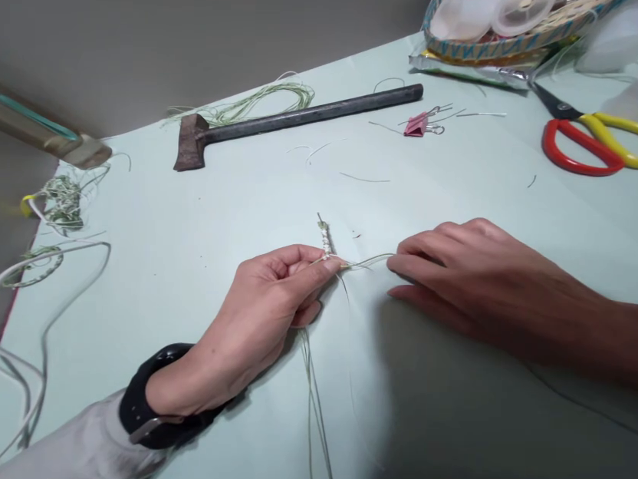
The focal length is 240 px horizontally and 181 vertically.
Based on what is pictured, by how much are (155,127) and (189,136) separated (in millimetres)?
116

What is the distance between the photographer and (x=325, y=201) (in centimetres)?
25.2

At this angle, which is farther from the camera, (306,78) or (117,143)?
(117,143)

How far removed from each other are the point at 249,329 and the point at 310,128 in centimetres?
30.0

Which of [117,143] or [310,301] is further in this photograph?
[117,143]

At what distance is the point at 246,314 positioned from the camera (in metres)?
0.145

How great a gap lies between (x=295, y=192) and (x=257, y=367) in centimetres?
20.5

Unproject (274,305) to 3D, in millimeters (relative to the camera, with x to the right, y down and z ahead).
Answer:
(-26, 51, 147)

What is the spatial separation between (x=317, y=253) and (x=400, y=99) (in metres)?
0.267

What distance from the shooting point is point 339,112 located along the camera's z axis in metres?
0.285

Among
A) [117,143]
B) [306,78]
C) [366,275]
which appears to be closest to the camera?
[366,275]

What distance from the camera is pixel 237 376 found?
14.6 cm

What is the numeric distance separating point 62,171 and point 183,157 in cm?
23.9

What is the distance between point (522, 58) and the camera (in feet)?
0.800

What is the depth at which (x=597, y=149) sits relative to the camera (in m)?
0.217

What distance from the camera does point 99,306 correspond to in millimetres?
258

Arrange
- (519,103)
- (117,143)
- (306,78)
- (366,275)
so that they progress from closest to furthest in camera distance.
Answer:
1. (366,275)
2. (519,103)
3. (306,78)
4. (117,143)

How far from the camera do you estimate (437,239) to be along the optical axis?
0.162 m

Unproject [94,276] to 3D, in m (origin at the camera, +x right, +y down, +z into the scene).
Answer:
(-0.254, 0.054, 0.278)

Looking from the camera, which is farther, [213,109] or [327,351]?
[213,109]

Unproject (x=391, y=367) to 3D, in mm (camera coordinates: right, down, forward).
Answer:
(52, 121, 184)

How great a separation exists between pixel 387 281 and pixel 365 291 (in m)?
0.021

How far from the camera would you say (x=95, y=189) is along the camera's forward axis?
33.7cm
